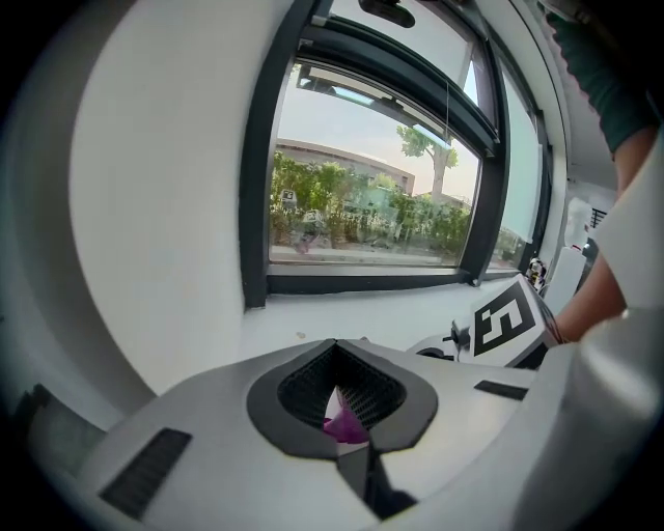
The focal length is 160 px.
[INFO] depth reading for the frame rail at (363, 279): 41.9cm.
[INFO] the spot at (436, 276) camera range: 51.7cm.
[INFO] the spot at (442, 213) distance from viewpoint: 54.5cm.
